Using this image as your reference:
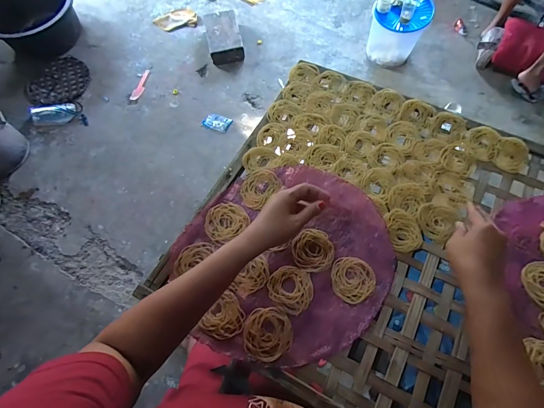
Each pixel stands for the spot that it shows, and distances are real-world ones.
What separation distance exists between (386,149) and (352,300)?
0.30 metres

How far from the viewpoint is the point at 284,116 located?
654 millimetres

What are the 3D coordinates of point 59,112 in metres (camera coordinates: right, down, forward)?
(-1.300, -0.558, 1.902)

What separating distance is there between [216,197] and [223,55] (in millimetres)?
1651

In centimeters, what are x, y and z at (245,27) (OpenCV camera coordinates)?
(-17.2, -116.8, 205.7)

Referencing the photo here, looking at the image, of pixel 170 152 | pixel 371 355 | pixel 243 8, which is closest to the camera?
pixel 371 355

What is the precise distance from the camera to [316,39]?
204.1cm

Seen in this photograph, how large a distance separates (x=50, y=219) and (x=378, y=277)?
1817 millimetres

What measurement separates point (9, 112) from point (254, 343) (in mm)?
2316

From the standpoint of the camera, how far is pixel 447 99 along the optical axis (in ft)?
5.90

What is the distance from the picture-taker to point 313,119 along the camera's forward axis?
65.1 cm

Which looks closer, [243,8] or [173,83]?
[173,83]

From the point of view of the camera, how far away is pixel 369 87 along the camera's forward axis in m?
0.67

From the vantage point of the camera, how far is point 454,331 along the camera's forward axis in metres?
0.48

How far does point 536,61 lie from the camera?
1679mm

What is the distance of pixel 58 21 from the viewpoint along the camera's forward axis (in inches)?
78.87

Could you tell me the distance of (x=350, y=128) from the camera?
636 millimetres

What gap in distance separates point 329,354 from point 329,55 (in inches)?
76.20

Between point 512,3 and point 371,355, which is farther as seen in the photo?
point 512,3

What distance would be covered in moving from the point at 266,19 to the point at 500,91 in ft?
5.06

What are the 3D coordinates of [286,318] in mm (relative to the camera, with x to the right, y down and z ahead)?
(23, 181, 490)

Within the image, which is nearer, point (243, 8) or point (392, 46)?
point (392, 46)

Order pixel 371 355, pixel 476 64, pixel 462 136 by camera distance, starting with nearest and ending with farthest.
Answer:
pixel 371 355 → pixel 462 136 → pixel 476 64
